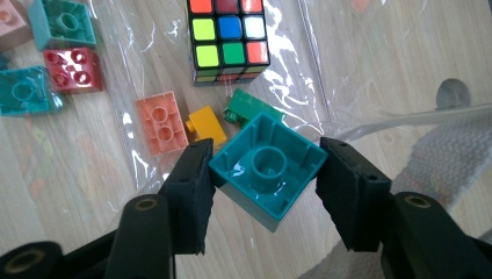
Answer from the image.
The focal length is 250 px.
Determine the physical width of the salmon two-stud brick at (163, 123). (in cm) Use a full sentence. Side to side, the width of the salmon two-stud brick at (163, 123) is about 3.1 cm.
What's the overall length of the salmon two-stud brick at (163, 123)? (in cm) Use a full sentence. Taking its longest dimension, the salmon two-stud brick at (163, 123) measures about 4.6 cm.
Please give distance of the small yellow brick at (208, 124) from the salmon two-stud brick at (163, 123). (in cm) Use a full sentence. Taking depth into account, the small yellow brick at (208, 124) and the salmon two-stud brick at (163, 123) are 3.7 cm apart.
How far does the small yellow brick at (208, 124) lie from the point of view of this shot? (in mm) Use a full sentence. The z-distance from the camera to the small yellow brick at (208, 124) is 201 mm.
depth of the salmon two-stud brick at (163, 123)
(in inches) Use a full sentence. The salmon two-stud brick at (163, 123) sits 8.0 in from the camera.
